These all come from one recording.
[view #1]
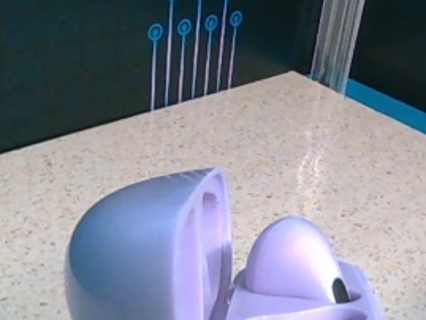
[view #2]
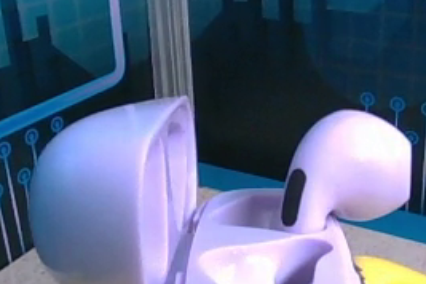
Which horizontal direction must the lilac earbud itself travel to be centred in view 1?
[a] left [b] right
[a] left
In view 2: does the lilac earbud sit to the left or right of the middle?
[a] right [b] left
[a] right
